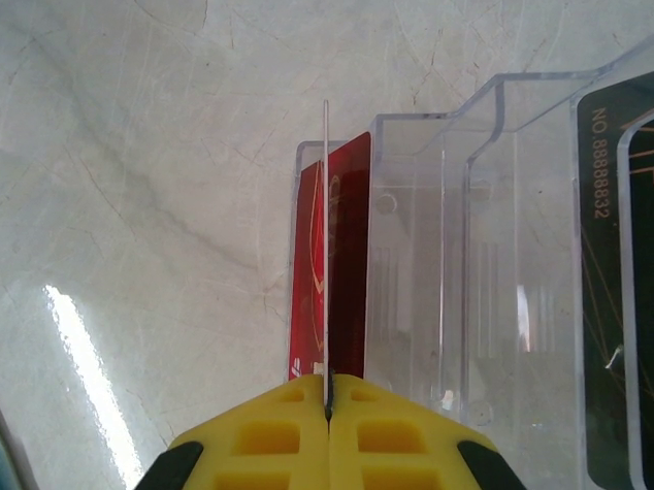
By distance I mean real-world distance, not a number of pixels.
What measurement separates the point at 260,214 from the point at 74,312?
8.6 centimetres

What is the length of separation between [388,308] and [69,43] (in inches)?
7.06

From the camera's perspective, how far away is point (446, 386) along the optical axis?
153mm

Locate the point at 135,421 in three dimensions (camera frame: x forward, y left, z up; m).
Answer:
(0.157, 0.075, -0.069)

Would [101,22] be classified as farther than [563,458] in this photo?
Yes

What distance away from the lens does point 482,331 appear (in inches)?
6.10

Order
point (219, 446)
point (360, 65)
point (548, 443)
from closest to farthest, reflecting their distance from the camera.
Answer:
point (219, 446) < point (548, 443) < point (360, 65)

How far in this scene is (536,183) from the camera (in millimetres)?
160

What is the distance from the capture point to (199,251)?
163 mm

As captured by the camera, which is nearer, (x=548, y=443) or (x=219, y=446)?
(x=219, y=446)

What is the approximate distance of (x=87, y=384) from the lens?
15.9 centimetres

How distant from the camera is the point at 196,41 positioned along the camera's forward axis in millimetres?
174

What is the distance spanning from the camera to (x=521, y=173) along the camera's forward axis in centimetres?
16.0

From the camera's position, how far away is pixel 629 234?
0.082m

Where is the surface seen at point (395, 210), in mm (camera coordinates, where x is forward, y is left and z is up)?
(161, -27, 13)

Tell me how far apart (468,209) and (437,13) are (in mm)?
85

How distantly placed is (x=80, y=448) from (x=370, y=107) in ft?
0.586

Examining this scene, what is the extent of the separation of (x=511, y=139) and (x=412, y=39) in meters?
0.059

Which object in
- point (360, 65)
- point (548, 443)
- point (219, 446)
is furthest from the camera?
point (360, 65)

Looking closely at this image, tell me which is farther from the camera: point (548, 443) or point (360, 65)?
point (360, 65)

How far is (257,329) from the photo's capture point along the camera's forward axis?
6.25 inches

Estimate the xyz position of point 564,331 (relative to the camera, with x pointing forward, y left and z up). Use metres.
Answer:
(0.150, -0.088, -0.032)

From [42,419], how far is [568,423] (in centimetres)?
20.2
